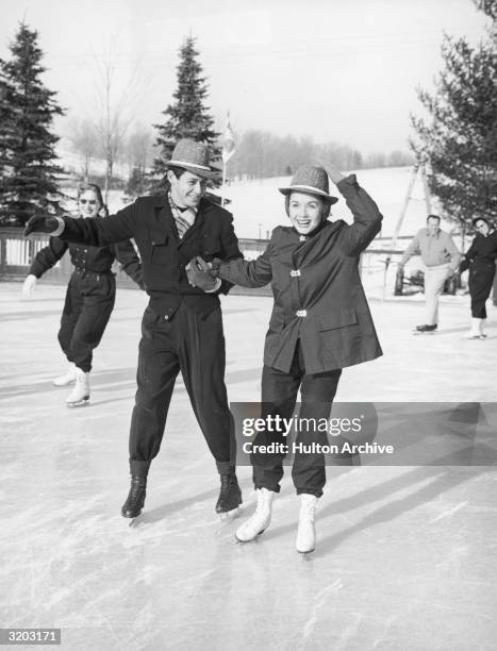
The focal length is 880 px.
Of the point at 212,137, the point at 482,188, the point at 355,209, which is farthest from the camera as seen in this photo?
the point at 212,137

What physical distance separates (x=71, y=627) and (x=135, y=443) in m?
1.20

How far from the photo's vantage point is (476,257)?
12102mm

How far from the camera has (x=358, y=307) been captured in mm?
3451

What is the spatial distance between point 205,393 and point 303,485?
23.4 inches

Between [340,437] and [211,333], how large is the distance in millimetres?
2086

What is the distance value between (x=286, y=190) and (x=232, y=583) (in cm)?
148

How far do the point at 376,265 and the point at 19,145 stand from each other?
13.0m

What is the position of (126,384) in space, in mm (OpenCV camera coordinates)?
(-1022, 493, 7355)

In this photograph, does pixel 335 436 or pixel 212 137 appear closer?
pixel 335 436

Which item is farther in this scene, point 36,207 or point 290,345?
point 36,207

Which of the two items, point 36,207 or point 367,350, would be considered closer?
point 367,350

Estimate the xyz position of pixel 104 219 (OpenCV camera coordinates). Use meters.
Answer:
(-0.61, -0.45, 3.75)

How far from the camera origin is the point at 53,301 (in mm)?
15750

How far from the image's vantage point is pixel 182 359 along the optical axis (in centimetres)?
372

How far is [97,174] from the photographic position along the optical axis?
68.6m

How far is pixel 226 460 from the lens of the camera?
12.8ft

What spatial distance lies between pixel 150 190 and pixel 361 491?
3354 centimetres

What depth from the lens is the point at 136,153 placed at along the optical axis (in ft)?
140

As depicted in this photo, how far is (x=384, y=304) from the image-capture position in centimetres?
1772

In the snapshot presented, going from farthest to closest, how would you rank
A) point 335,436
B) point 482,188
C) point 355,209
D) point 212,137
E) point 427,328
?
1. point 212,137
2. point 482,188
3. point 427,328
4. point 335,436
5. point 355,209

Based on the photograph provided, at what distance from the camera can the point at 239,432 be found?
4258mm

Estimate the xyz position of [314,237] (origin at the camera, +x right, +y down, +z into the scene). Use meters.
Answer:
(0.26, -0.34, 3.43)
